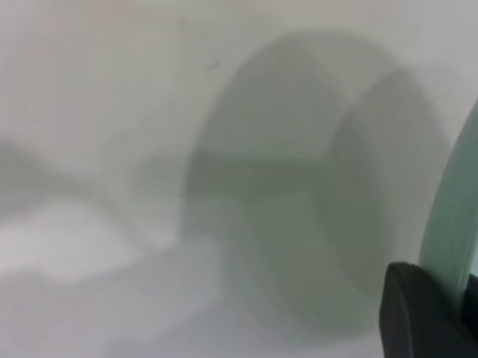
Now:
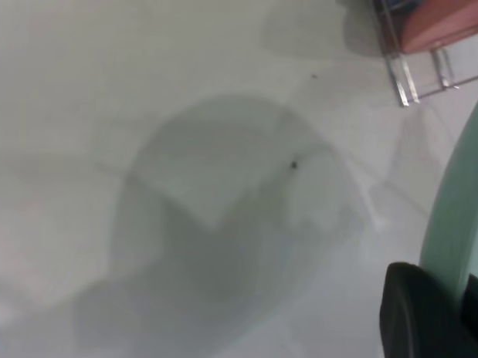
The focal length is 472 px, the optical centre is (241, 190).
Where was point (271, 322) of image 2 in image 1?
out of view
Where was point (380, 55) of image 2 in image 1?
out of view
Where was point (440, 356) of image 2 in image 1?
on the gripper
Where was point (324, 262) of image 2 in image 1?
out of view
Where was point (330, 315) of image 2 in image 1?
out of view
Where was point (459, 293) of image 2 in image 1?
on the gripper
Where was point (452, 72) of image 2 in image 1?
out of view
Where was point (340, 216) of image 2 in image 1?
out of view
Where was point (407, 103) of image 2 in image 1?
out of view
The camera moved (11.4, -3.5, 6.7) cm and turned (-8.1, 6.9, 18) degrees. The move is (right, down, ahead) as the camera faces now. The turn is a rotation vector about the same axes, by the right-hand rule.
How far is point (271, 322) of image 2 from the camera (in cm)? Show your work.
In image 1: out of view, so can't triangulate
Depth ≈ 25.0 cm
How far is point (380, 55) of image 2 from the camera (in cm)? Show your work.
In image 1: out of view, so can't triangulate
Depth ≈ 36.6 cm
